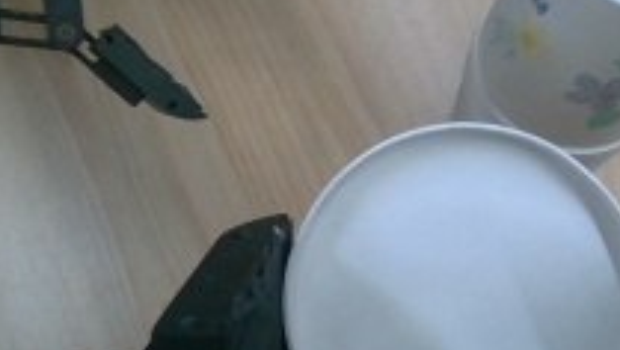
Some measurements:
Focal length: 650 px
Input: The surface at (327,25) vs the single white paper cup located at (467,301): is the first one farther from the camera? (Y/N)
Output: Y
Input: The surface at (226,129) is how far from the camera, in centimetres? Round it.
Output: 34 centimetres
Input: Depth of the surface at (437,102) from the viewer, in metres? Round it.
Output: 0.33 metres
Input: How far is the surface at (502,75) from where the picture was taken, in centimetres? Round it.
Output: 21 centimetres
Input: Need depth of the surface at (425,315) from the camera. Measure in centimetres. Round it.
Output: 9 centimetres
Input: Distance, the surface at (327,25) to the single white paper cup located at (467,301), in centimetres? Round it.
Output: 28 centimetres
